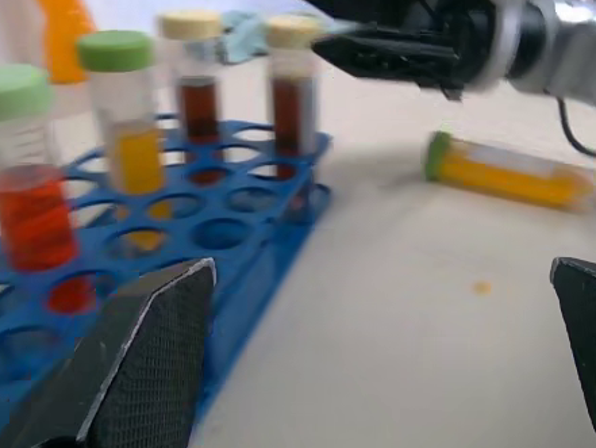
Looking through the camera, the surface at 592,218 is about 13 inches away.
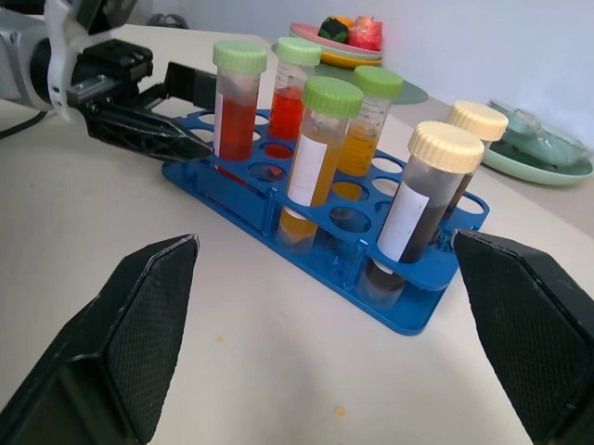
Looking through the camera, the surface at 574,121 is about 21 inches away.
